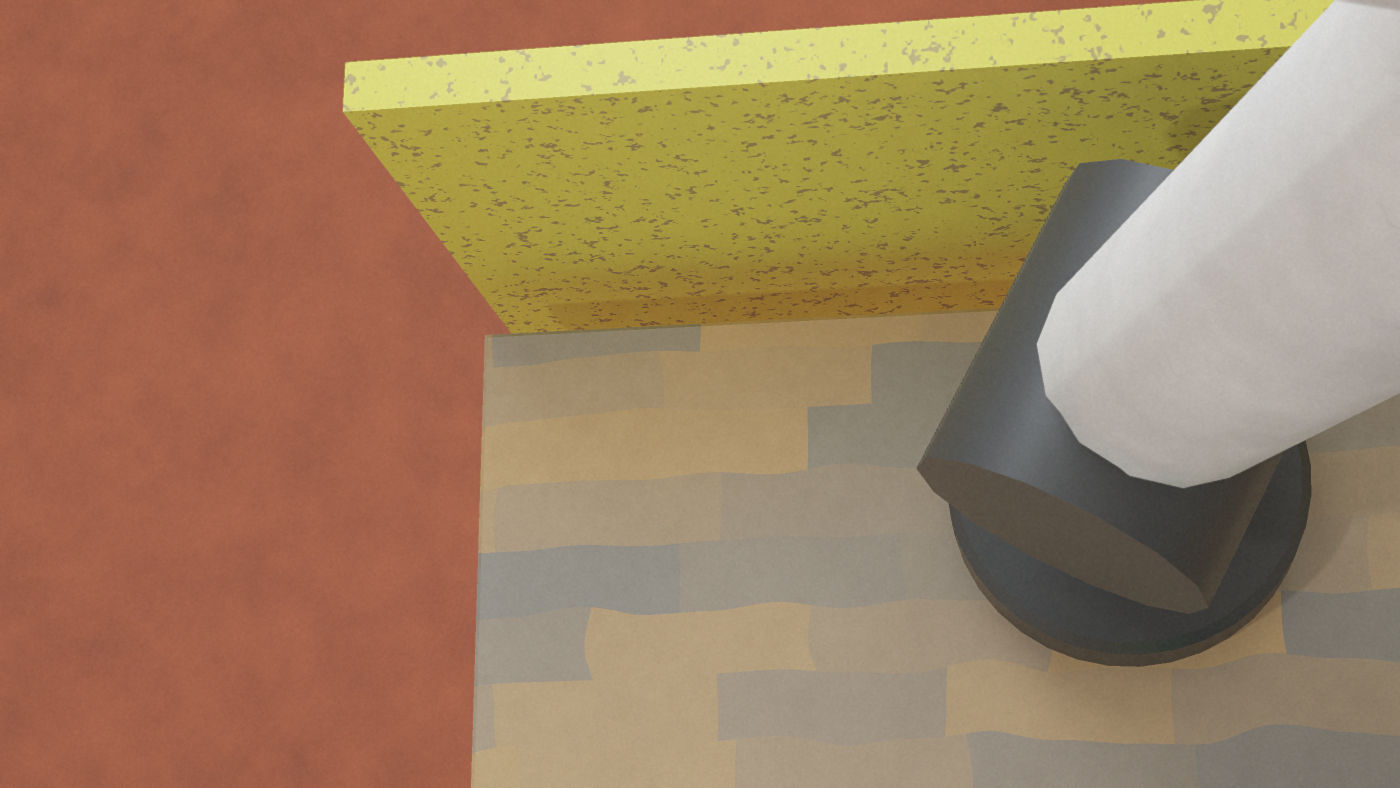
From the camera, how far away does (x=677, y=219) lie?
91.6 cm

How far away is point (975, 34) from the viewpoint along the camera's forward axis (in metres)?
0.782

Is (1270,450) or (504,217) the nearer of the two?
(1270,450)

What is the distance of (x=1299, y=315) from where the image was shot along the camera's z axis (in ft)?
1.643

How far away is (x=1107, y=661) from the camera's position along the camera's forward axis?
86.6cm

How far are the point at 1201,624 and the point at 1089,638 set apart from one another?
4.3cm

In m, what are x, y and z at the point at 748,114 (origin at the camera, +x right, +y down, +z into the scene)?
(0.018, -0.104, 0.816)

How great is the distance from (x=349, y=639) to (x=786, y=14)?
0.614 metres

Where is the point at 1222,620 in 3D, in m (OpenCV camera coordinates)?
(0.200, 0.087, 0.843)

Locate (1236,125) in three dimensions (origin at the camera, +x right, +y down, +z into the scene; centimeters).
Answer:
(12.5, -6.3, 51.4)

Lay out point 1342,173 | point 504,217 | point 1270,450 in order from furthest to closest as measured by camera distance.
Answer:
point 504,217 → point 1270,450 → point 1342,173

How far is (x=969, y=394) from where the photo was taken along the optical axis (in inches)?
28.91

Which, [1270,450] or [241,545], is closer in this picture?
[1270,450]

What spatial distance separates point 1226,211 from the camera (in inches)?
20.13

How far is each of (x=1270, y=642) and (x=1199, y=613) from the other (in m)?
0.046

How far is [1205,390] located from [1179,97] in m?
0.246

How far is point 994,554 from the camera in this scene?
864 mm

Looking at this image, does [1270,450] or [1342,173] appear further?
[1270,450]

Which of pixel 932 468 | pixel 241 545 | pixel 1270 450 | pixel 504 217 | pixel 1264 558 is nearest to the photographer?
pixel 1270 450

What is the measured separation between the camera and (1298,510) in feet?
2.787

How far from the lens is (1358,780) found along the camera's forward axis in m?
0.850

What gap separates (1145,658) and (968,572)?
8.2 cm
